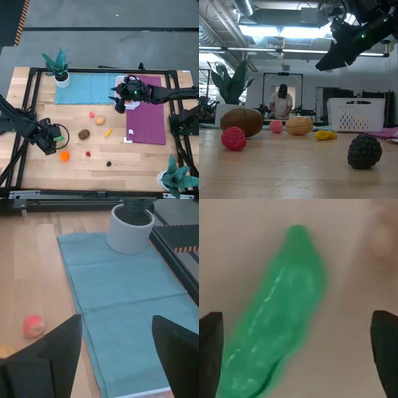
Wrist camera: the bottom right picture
Which is farther away in this picture, the spot at pixel x=240, y=306 or the toy pod seen at x=274, y=318?
The spot at pixel x=240, y=306
Is the spot at pixel x=249, y=286 less than 270 mm away from where the picture was taken?
Yes
What's the spatial distance between the spot at pixel x=260, y=303 and the toy pod seen at x=274, y=318?
About 9 mm
does the spot at pixel x=293, y=310 sit further than 110 mm away from the lens
Yes
In this picture, how far from the camera is the spot at pixel x=344, y=361?
About 173 mm
How far are the spot at pixel x=344, y=361 and the spot at pixel x=293, y=310 from each other?
About 45 mm
depth of the spot at pixel x=384, y=202
About 164 mm
distance from camera to the spot at pixel x=324, y=250?
About 166 mm
